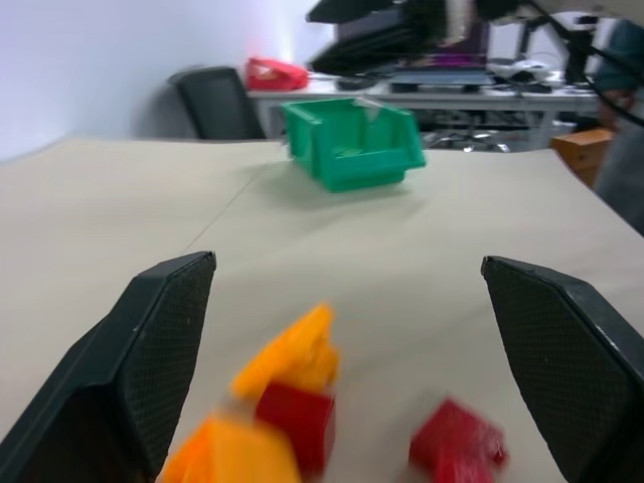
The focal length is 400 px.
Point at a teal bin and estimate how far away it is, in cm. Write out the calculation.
Location: (352, 146)
Opposite edges: (290, 151), (418, 131)
Apparent size = √((418 − 290)² + (151 − 131)²) = 130 px
Physical size ≈ 19.8 cm
Depth = focal length × physical size / apparent size = 400 × 19.8 / 130 = 60.9 cm
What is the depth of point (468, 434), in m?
0.190
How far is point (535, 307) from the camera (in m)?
0.078
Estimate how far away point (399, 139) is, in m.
0.578
